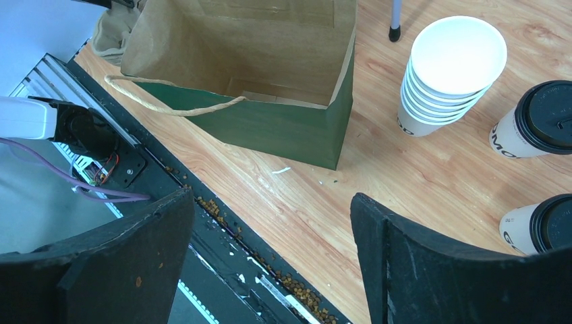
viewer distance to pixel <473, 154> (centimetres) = 45.2
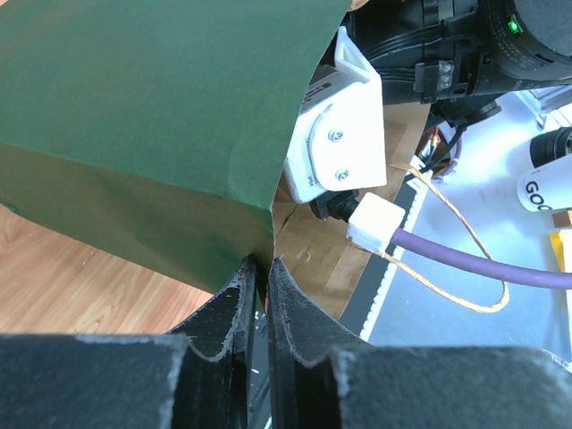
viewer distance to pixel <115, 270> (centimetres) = 32.0
